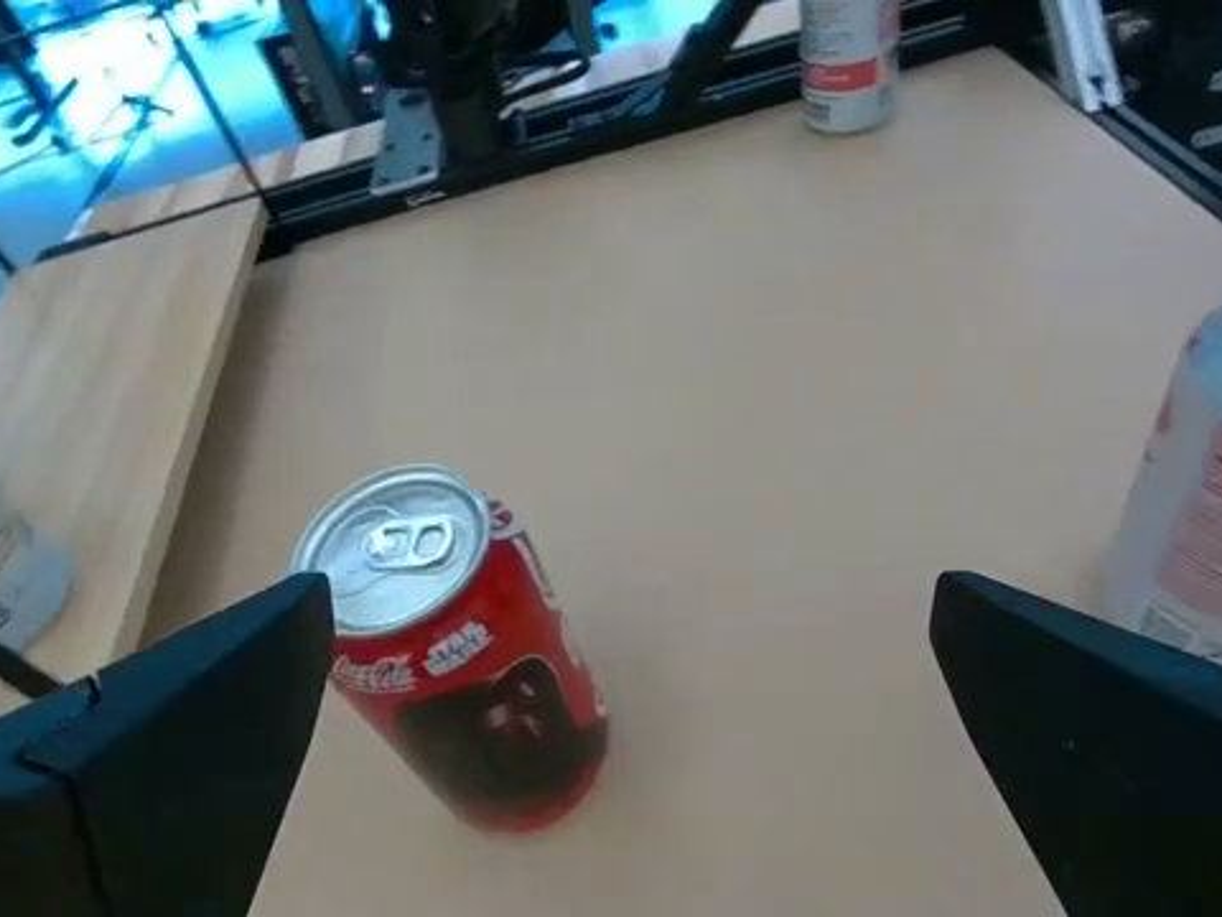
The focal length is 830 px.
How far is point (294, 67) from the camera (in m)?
2.141
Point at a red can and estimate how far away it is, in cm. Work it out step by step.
Pixel: (462, 676)
Endpoints: (349, 700), (555, 606)
Size in the image = sqrt((555 - 349)^2 + (700 - 606)^2) = 226 px
True size ≈ 6.1 cm
Depth = focal length * true size / size in the image = 830 * 6.1 / 226 = 22.4 cm
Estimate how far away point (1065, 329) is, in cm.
38.7
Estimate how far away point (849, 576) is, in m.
0.326
